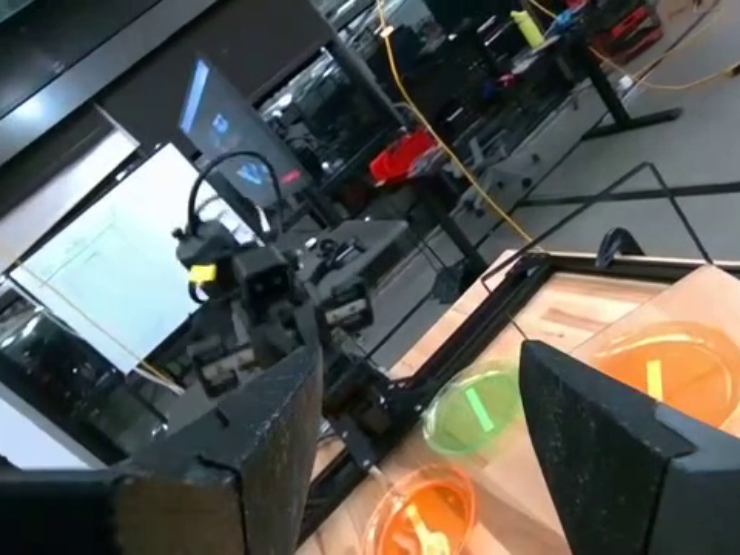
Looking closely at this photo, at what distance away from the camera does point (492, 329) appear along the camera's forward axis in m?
0.797

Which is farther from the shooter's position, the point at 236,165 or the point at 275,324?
the point at 236,165

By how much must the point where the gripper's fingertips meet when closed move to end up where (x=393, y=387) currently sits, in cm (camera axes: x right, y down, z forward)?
(2.7, 15.7, 68.9)

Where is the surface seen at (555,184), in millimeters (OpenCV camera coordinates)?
(1329, -665, 3561)

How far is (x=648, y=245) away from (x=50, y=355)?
12.306 feet

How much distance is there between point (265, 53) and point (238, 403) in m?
4.165

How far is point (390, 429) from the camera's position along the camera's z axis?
0.745 metres

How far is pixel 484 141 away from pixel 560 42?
4.268 ft

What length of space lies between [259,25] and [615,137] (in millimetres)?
2728

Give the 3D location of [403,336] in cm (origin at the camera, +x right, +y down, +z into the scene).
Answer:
(21.6, 38.2, 322.7)

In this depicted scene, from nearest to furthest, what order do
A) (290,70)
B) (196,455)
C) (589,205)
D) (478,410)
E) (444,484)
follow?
(196,455)
(444,484)
(478,410)
(589,205)
(290,70)

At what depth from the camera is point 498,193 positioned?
4159mm

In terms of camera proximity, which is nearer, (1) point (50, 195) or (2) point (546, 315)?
(2) point (546, 315)

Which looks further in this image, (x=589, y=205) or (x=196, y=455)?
(x=589, y=205)

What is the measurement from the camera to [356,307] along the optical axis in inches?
20.66

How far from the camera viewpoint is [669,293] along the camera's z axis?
533 mm

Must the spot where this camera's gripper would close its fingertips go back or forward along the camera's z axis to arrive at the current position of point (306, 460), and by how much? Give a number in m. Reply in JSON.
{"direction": "back", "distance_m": 0.019}

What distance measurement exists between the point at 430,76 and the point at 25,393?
11.076 feet

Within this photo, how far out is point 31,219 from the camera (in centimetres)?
348.3

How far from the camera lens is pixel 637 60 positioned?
4.292 metres

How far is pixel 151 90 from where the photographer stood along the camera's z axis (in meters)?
3.630

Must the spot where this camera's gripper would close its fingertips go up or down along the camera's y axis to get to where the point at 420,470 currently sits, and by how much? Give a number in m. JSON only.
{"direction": "down", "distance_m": 0.236}

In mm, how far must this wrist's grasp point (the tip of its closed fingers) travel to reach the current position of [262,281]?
397

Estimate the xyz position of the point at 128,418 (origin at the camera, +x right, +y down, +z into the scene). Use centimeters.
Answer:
(-174.3, 102.1, 362.3)

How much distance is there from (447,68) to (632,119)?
68.30 inches

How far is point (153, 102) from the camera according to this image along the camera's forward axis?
3640 mm

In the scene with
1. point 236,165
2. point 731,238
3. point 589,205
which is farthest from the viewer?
point 589,205
